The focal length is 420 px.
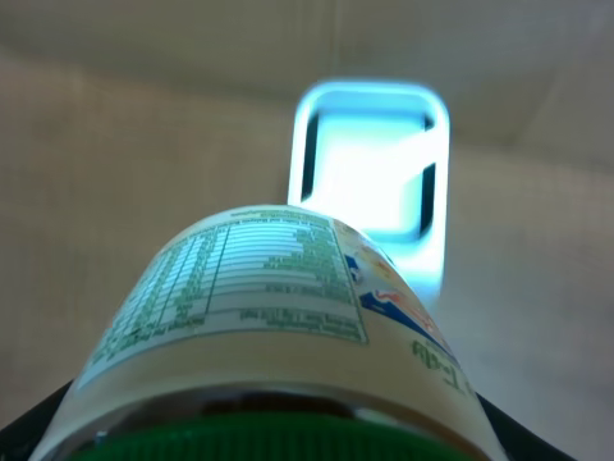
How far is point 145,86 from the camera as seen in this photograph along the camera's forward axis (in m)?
0.37

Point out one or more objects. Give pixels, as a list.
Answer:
- lit scanner window (369, 181)
- green-capped bottle (265, 322)

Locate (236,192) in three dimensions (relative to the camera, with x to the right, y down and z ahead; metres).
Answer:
(-0.056, -0.029, 0.320)

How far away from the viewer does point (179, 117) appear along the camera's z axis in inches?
13.89

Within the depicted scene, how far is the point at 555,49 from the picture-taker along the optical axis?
0.848 ft

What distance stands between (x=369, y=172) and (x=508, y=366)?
149mm

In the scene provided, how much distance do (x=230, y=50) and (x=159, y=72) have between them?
0.284ft

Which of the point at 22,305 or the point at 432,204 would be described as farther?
the point at 22,305

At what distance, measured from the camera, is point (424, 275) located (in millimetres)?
230

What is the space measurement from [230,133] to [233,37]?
0.07 metres

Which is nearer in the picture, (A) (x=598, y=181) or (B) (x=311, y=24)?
(B) (x=311, y=24)

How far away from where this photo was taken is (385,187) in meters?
0.23

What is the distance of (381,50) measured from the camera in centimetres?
29.2

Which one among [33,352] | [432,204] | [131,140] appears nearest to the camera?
[432,204]

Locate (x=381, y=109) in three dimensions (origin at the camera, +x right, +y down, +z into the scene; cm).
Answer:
(4.2, -6.8, 23.7)

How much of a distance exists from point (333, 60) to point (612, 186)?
0.22 m

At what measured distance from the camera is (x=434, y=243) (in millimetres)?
231

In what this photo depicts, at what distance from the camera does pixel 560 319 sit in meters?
0.28
